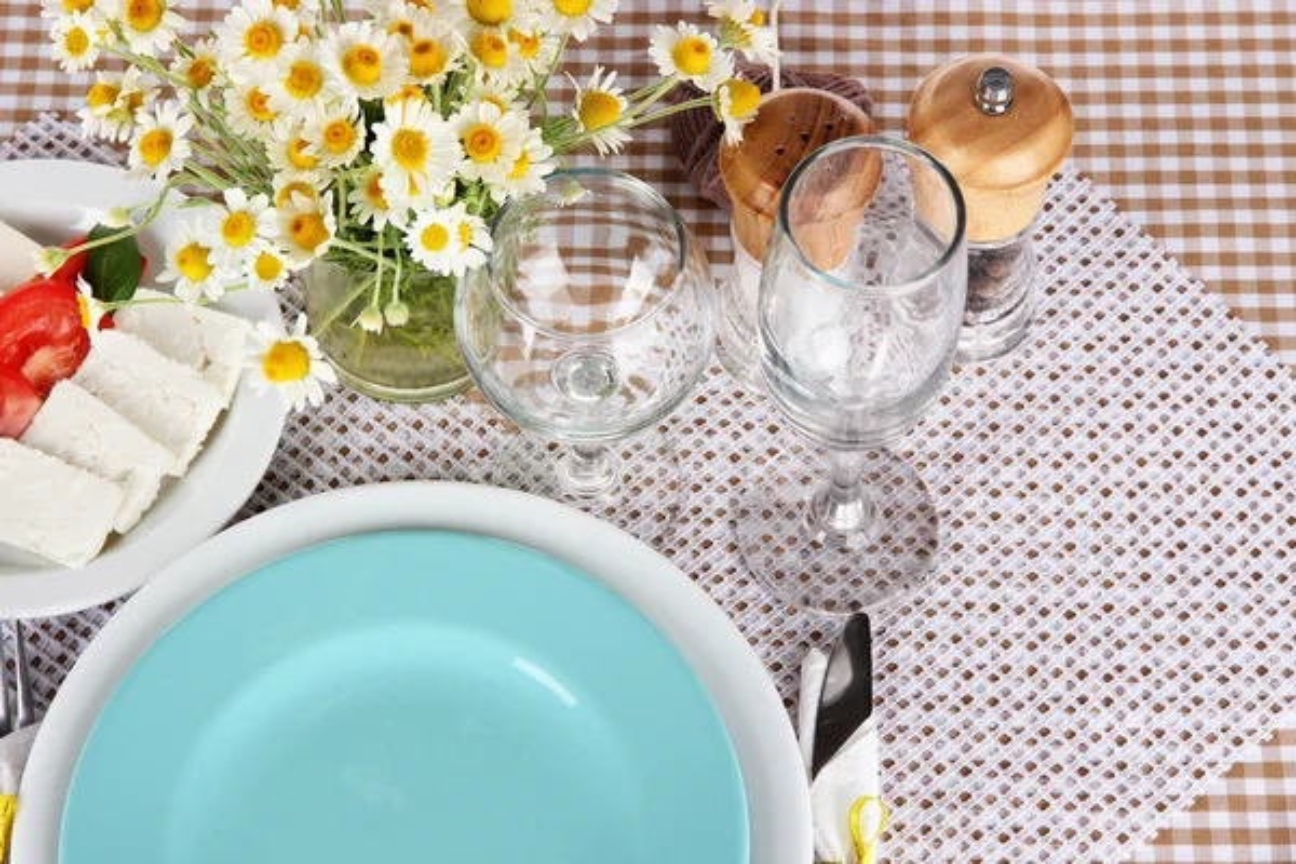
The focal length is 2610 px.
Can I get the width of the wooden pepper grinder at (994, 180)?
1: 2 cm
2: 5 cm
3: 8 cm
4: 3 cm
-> 2
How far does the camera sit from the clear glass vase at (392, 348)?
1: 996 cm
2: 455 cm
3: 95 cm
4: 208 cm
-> 3
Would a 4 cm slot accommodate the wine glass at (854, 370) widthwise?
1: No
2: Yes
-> 1
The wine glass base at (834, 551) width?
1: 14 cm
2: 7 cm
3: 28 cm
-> 2
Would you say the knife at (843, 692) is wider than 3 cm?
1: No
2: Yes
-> 1
